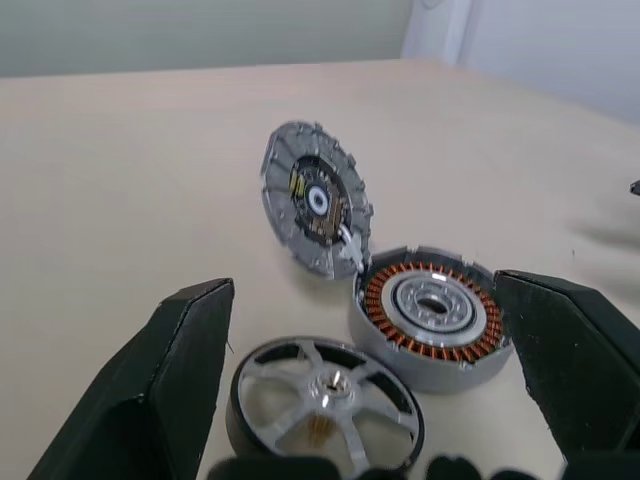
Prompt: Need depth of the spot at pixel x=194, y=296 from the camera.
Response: Depth: 81 millimetres.

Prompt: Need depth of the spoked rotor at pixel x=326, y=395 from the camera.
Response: Depth: 150 millimetres.

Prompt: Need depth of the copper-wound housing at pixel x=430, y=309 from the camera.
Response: Depth: 208 millimetres.

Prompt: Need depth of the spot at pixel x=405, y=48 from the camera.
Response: Depth: 1088 millimetres.

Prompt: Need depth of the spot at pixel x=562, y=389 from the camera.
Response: Depth: 75 millimetres.

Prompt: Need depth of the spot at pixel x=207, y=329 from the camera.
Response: Depth: 82 millimetres.

